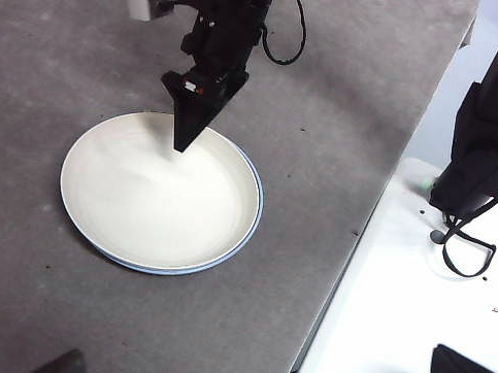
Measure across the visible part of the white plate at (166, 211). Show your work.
Actual size ≈ 21.2 cm
Edge pixels: (64, 162), (255, 227)
Apparent size = √((255 - 64)² + (227 - 162)²) = 202 px
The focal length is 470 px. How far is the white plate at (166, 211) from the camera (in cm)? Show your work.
Depth = focal length · actual size / apparent size = 470 · 21.2 / 202 = 49.3 cm
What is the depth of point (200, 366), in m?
0.439
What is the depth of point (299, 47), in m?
0.696
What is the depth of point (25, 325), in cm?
42.8
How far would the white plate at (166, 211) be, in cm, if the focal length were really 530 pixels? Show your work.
Depth = focal length · actual size / apparent size = 530 · 21.2 / 202 = 55.6 cm
